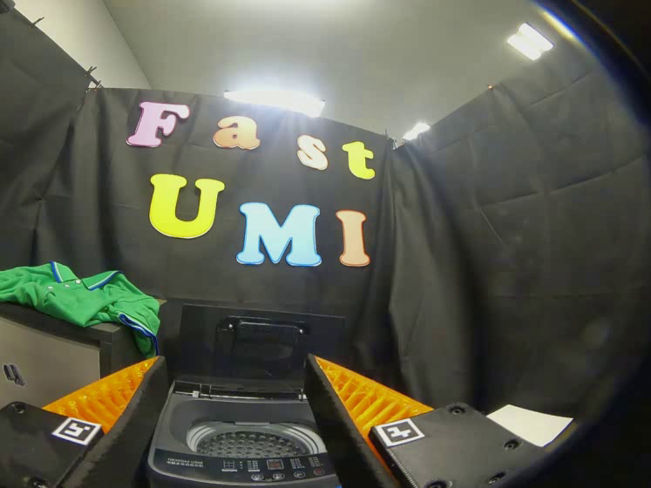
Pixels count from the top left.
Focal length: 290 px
Query: How far do you reckon the surface at (6, 294) is from the surface at (122, 62)? A rough figure will do. Spell it out.
Result: two hundred sixty-nine centimetres
Query: Quick one: the surface at (331, 94) or the surface at (122, 62), which is farther out from the camera?
Result: the surface at (331, 94)
Query: Work out how far the surface at (6, 294) is from the camera's viewpoint. A rough figure will do. Spell it out.
Result: seventeen centimetres
Query: Is the surface at (322, 356) nearer to the point the photo was taken from than the surface at (241, 290)? Answer yes or no.
Result: yes
